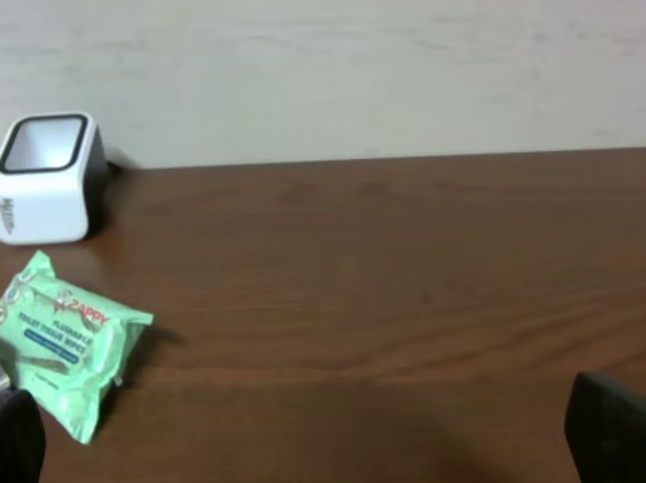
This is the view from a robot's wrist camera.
The mint-green packet: how far in front of the fingers, along the direction the hand points?
A: 109 centimetres
B: 60 centimetres
C: 34 centimetres
D: 19 centimetres
D
Looking at the image, how far left or right of the fingertips is the mint-green packet?
A: 14 centimetres right
B: 14 centimetres left
B
